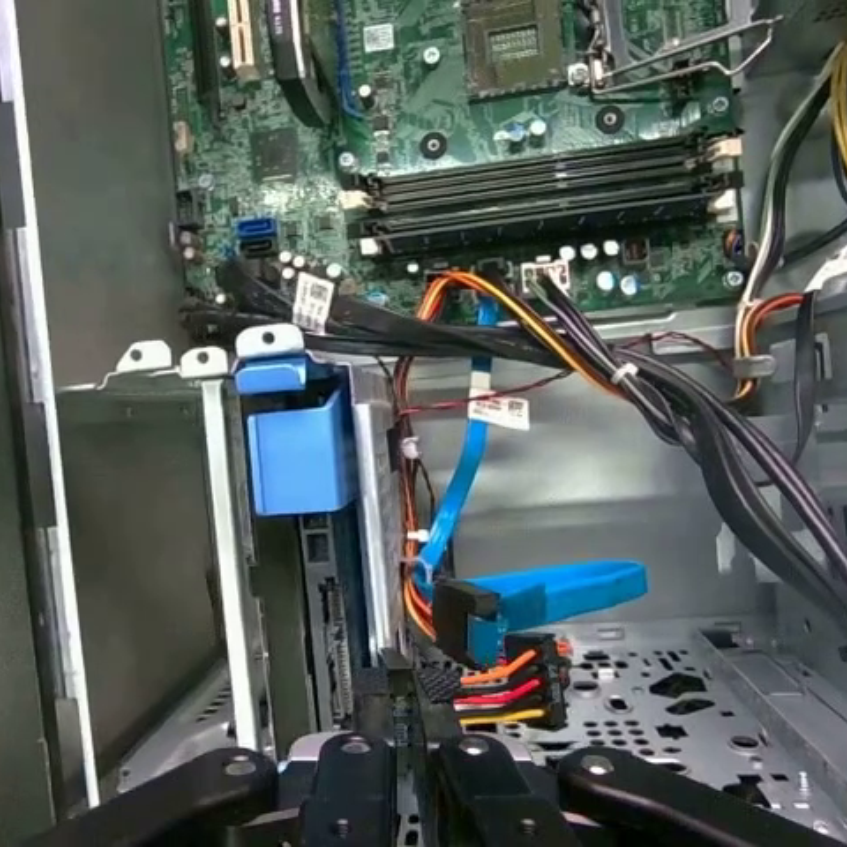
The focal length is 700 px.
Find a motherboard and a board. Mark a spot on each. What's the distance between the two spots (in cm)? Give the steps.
Motherboard: at (374, 142), depth ≈ 31.2 cm
Board: at (249, 159), depth ≈ 32.0 cm
Offset across the image ≈ 5.7 cm
Depth offset = 32.0 − 31.2 = 0.8 cm
Total distance = √(offset across the image² + depth offset²) = √(5.7² + 0.8²) = 5.8 cm
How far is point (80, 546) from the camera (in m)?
0.218
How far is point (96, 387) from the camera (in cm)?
18.8
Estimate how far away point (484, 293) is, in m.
0.267
